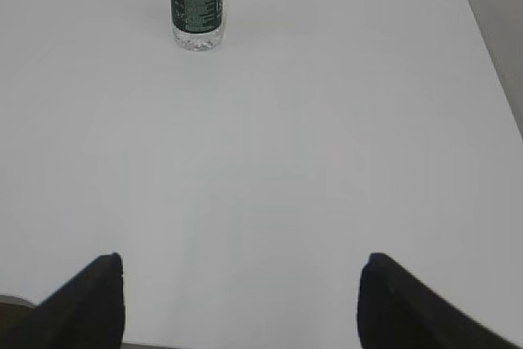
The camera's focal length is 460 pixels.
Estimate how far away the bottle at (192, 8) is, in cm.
51.2
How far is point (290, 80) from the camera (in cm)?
52.0
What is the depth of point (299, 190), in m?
0.423
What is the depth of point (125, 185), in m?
0.414
